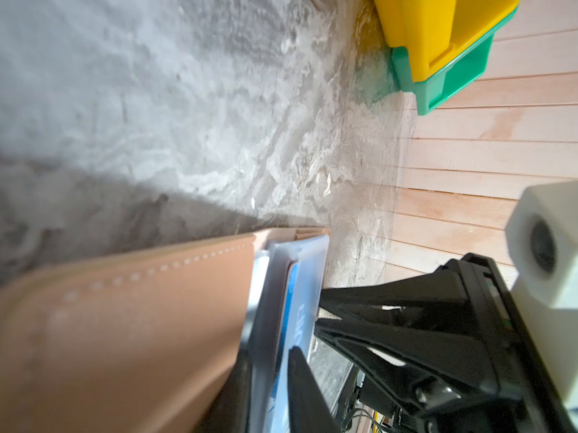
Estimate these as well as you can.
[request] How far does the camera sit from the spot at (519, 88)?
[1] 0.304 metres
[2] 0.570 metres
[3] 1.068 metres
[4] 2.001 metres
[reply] 2
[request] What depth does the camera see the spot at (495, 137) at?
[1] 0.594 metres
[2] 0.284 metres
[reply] 1
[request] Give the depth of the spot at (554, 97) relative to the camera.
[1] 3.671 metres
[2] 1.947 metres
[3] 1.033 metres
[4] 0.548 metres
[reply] 4
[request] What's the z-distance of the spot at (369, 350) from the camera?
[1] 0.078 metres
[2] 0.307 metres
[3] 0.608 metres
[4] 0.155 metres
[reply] 4
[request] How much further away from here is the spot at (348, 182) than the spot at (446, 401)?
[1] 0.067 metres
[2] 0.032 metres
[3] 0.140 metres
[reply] 1
